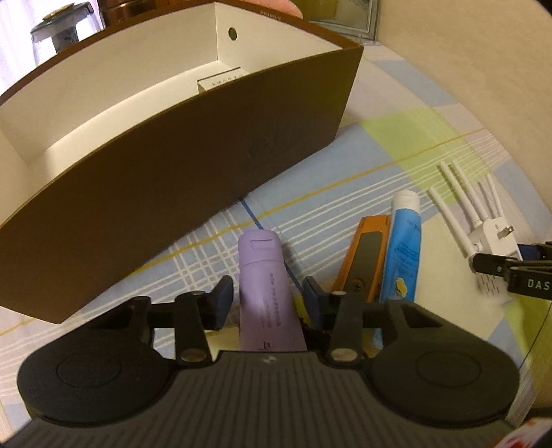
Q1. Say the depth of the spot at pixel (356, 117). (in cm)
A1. approximately 29.7 cm

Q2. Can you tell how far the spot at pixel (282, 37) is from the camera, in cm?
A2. approximately 23.0 cm

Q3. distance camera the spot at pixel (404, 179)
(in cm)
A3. approximately 25.3 cm

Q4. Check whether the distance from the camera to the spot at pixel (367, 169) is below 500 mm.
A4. yes

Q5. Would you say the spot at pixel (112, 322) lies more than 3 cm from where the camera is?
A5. yes

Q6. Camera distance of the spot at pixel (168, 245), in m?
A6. approximately 0.199 m

